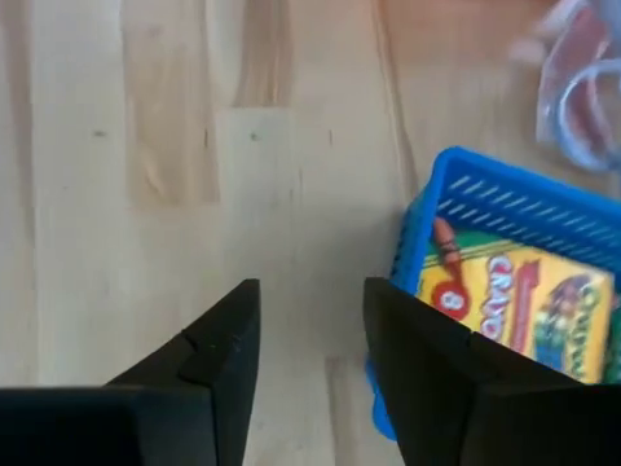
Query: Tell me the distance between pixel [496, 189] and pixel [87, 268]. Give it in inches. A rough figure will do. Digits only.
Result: 7
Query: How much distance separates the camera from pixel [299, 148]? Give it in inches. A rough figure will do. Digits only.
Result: 9
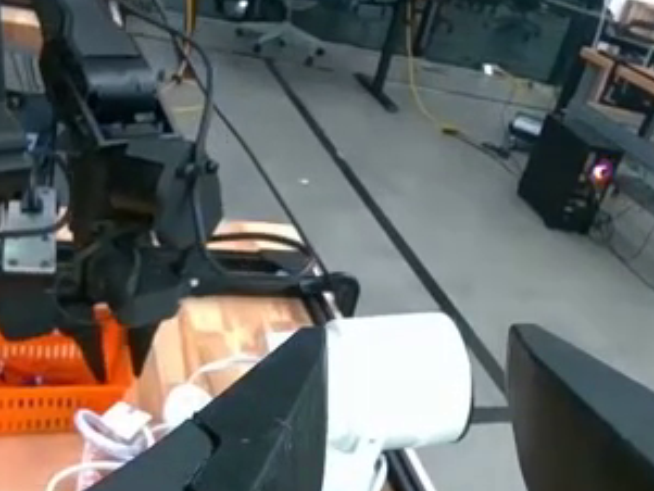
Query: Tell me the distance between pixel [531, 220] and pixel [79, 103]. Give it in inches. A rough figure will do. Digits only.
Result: 127
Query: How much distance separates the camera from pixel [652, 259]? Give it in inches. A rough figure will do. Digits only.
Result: 129
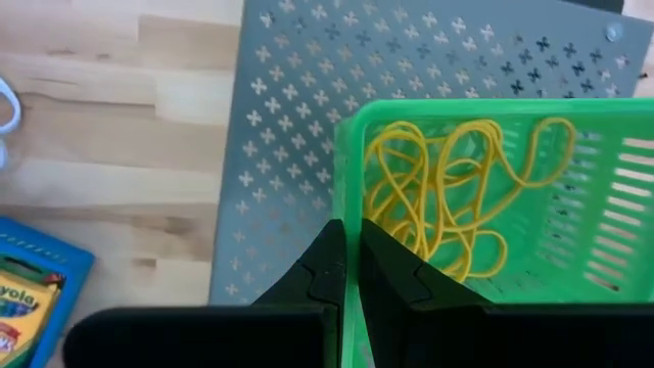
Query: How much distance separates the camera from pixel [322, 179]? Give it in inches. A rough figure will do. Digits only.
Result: 7
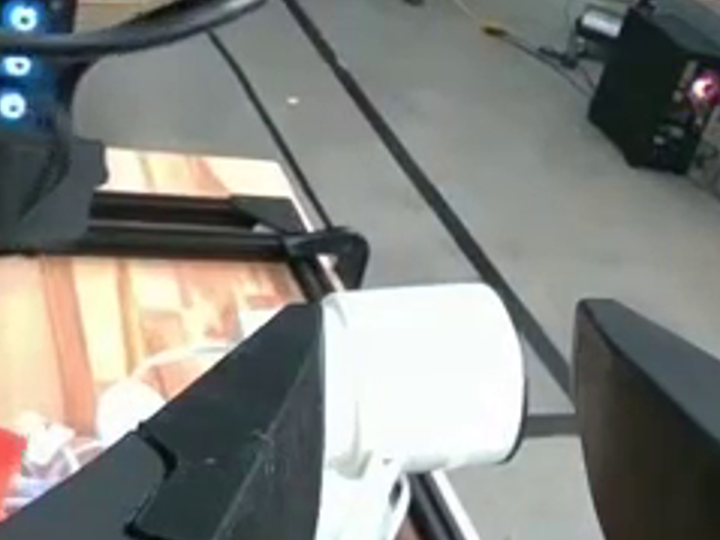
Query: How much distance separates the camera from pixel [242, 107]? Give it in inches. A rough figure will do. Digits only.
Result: 122
